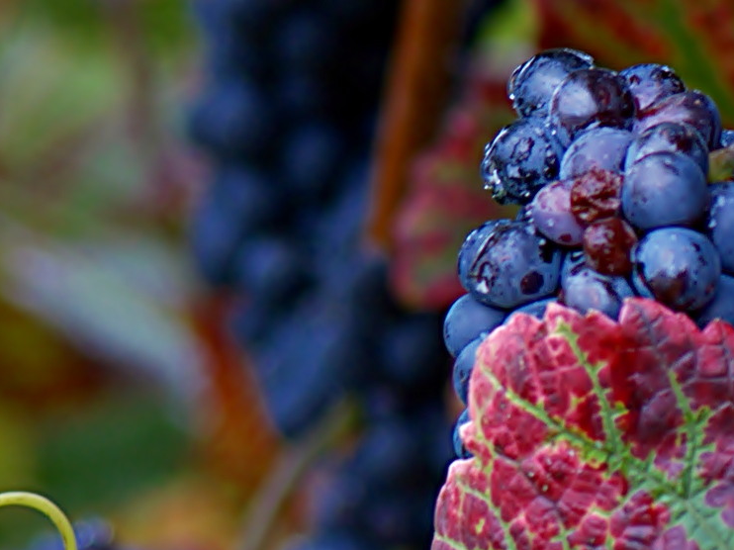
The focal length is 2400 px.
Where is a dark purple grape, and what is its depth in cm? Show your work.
Location: (508, 265)
Edge pixels: (460, 261), (560, 271)
Size in pixels = √((560 − 460)² + (271 − 261)²) = 100 px
Actual size ≈ 1.5 cm
Depth = focal length × actual size ÷ size in pixels = 2400 × 1.5 ÷ 100 = 36.0 cm
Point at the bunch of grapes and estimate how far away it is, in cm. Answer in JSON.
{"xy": [613, 205], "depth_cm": 34.4}
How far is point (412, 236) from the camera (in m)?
0.537
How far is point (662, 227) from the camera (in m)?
0.340
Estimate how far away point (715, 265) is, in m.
0.338
